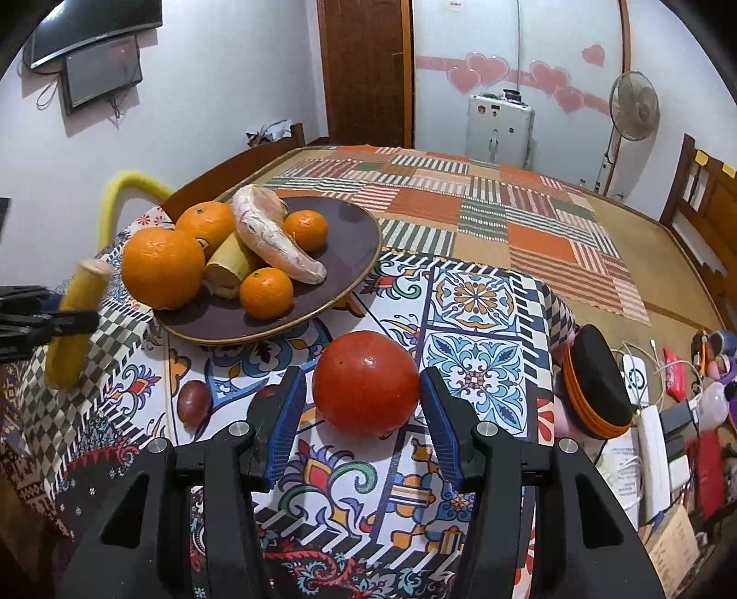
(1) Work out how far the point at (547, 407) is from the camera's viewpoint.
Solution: 0.128m
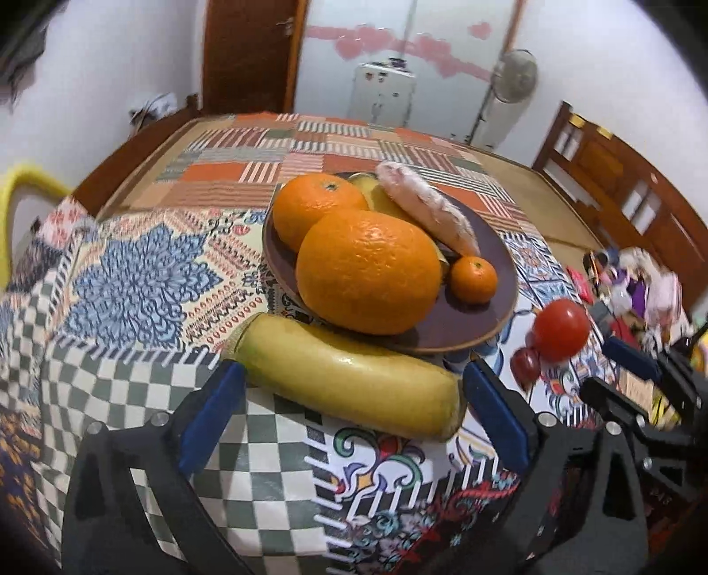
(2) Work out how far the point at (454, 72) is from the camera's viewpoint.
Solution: 1.460m
